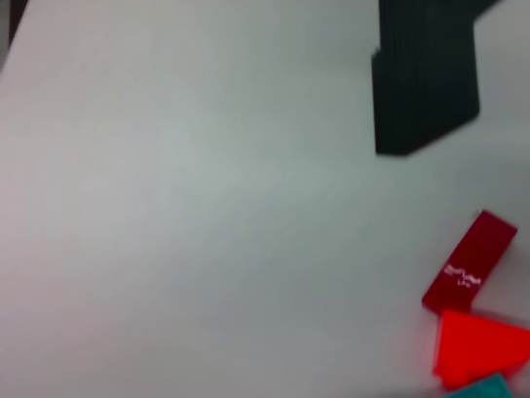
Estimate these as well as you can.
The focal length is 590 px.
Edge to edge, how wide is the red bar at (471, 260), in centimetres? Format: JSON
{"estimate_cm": 1.5}

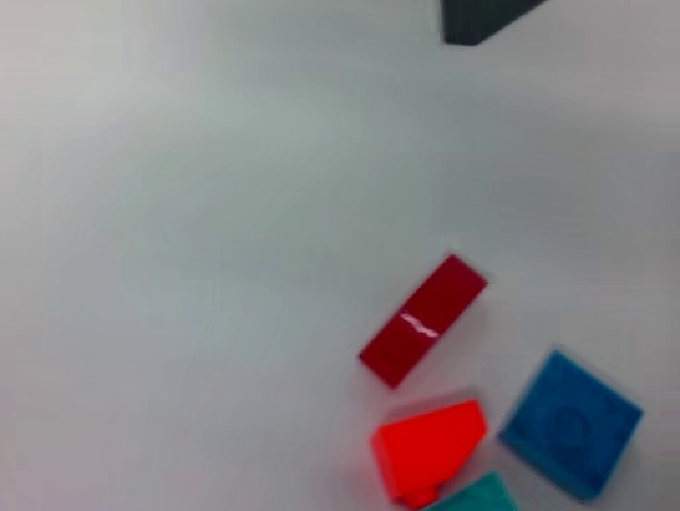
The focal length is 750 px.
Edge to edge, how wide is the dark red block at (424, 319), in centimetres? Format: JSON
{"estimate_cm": 1.5}

